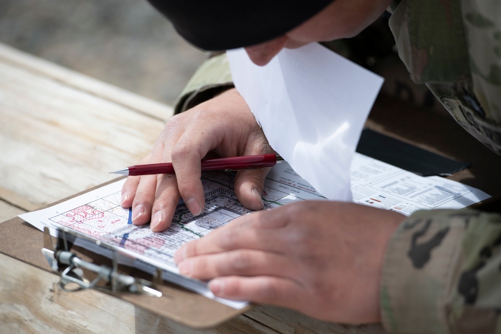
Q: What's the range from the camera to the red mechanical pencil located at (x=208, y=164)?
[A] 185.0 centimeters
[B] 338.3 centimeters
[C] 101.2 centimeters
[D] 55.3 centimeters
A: D
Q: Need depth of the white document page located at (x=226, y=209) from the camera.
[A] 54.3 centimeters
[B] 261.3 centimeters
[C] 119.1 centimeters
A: A
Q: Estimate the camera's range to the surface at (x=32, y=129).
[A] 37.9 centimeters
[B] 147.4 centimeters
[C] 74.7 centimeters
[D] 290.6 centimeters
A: C
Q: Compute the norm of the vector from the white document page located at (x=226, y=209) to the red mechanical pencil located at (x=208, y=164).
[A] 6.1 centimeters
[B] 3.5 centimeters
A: B
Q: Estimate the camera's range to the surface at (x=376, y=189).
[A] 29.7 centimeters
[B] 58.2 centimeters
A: B
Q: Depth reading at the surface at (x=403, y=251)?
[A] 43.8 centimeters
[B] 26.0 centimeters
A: A
